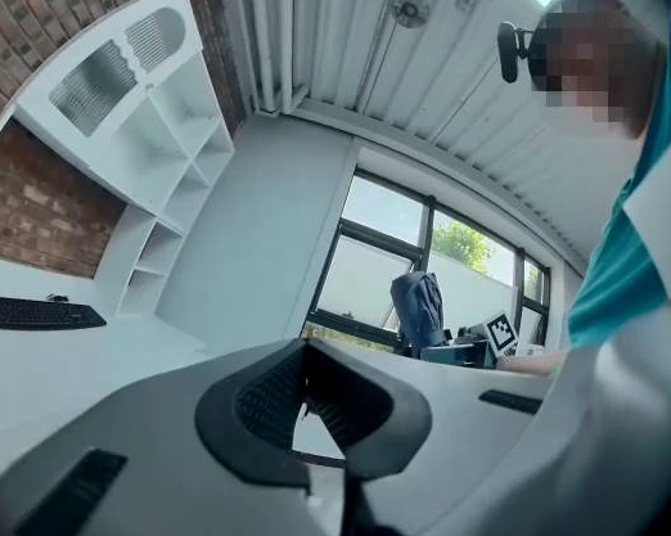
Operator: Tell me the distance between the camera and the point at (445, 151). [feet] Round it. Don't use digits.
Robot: six feet
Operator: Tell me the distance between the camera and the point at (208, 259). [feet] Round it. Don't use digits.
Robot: four feet
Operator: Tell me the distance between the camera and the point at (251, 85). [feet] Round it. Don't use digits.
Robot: four feet
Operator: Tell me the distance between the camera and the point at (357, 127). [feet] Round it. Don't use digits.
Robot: five feet
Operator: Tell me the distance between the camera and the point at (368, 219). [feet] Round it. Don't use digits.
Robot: seven feet
